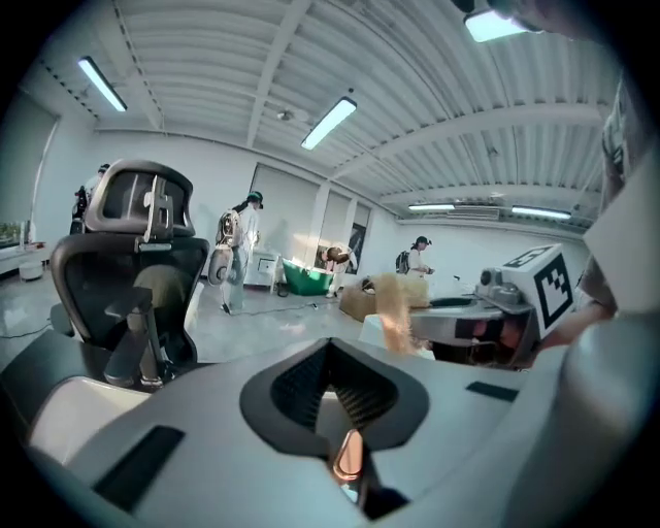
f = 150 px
Input: What's the z-distance of the point at <234, 149> from the camera? A rough figure will do.
Output: Roughly 8 feet.
Input: Quick one: depth of the point at <276, 168>? A rough figure will do.
Output: Roughly 10 feet.
Input: Determine whether the point at <253, 183> is located at a distance greater than 4 feet from the camera.
Output: Yes.
Input: Tell me the distance between the camera and the point at <376, 176>. A rough figure will do.
Output: Roughly 10 feet.
Input: Which of these two is further from the camera: the point at <359, 234>, the point at <270, 127>?
Output: The point at <359, 234>.
Input: Depth reading at the point at <328, 316>? A rough figure will do.
Output: Roughly 8 feet.
